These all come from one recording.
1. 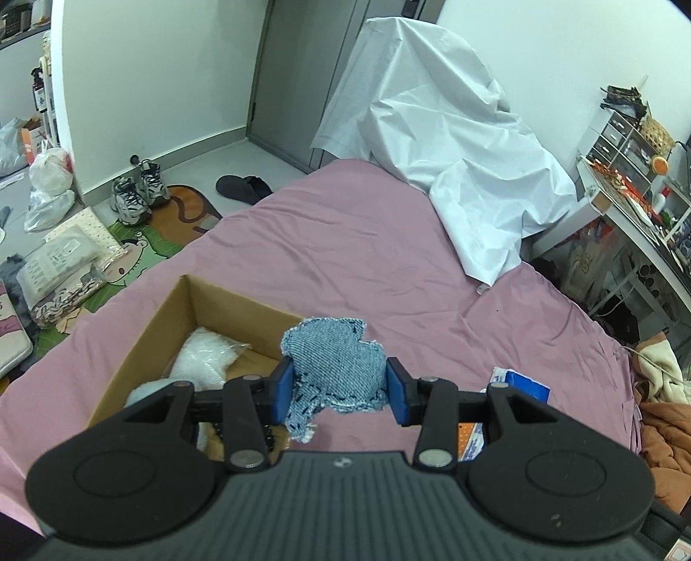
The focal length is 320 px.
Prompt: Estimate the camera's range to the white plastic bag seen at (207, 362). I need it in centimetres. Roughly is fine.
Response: 29 cm

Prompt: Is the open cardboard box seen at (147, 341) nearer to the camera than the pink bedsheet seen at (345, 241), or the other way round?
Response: the open cardboard box

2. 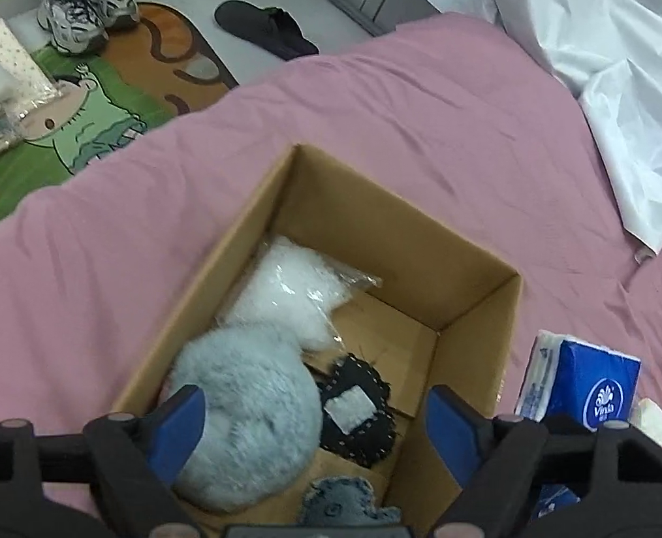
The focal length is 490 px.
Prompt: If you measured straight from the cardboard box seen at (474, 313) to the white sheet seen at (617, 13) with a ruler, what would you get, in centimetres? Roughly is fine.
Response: 68 cm

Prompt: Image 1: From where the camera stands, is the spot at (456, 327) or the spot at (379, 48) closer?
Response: the spot at (456, 327)

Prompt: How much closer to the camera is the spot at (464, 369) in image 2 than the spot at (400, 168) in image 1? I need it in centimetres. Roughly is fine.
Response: 37 cm

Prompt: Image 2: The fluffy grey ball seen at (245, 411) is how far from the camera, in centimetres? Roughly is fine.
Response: 21 cm

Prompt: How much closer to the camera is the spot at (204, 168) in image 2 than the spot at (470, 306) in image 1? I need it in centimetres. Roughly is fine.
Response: 15 cm

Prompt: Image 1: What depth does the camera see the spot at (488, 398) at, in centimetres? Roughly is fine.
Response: 9 cm

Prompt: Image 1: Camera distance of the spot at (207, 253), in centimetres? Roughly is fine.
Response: 41 cm

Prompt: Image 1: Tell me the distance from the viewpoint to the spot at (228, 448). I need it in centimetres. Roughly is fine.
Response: 6 cm

